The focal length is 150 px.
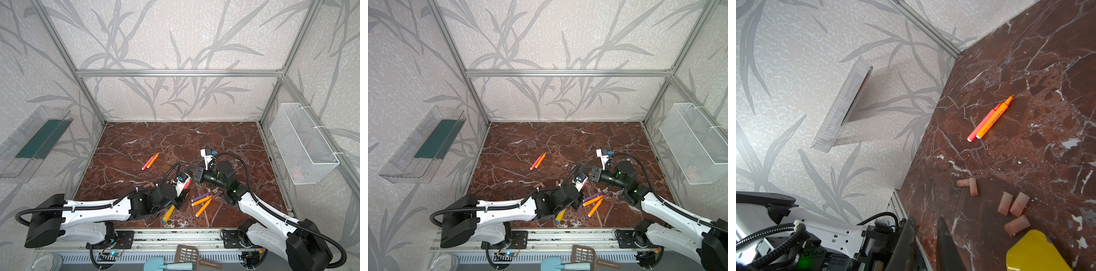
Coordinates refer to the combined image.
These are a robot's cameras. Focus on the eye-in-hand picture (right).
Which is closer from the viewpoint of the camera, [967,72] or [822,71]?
[967,72]

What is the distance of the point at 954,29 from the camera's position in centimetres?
68.1

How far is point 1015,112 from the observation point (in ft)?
1.08

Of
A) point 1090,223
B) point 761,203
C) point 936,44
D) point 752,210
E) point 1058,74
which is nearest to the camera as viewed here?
point 1090,223

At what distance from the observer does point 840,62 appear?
651 mm

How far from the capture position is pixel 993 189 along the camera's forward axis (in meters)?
0.30

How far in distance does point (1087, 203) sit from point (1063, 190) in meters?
0.03

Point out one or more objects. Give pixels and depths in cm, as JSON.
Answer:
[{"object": "orange pen", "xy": [992, 120], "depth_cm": 36.3}]

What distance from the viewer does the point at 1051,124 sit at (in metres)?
0.25

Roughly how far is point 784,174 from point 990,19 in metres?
0.97

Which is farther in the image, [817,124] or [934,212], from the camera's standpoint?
[817,124]

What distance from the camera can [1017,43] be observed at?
0.41 metres

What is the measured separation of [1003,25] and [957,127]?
36.1 cm

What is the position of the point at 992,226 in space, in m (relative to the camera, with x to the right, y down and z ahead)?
(0.143, 0.158, 0.275)

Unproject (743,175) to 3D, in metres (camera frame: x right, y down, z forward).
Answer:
(-0.631, 0.139, 0.590)

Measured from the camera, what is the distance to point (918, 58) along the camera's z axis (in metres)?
0.75

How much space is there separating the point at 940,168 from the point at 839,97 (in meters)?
0.43

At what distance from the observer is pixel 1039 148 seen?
0.26 m
